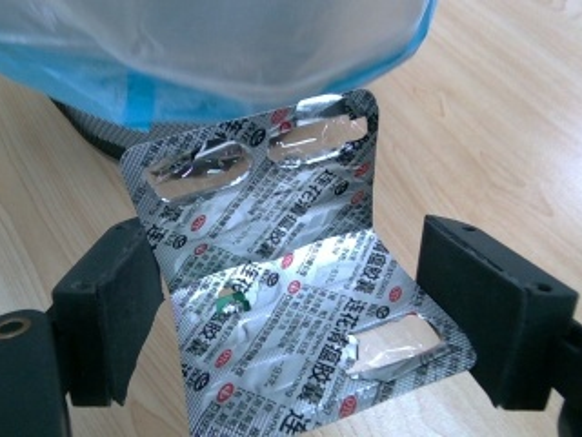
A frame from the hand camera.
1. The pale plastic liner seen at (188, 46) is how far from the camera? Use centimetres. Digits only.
12.6
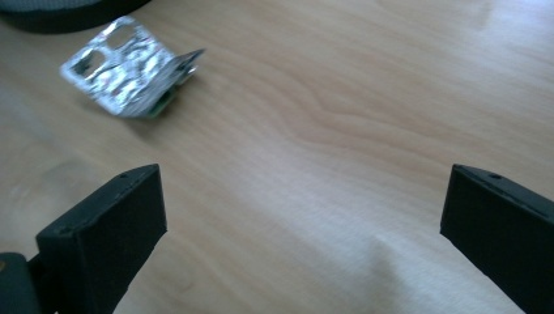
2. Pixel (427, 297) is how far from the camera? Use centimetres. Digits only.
12.1
